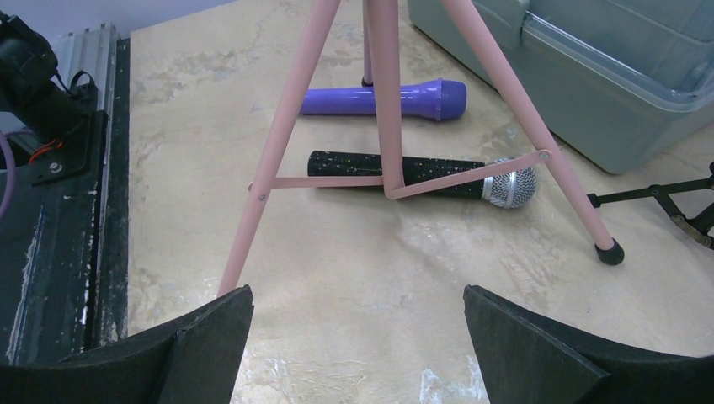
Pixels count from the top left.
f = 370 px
Which of the purple microphone seen at <432, 98> or the black silver-headed microphone seen at <507, 189> leaves more empty space between itself and the bottom of the image?

the purple microphone

Want the black silver-headed microphone seen at <507, 189> farther from the image centre? Push it from which side, right or left?

left

If the camera panned left, would the black silver-headed microphone seen at <507, 189>'s distance from the centre of the view grow?

yes

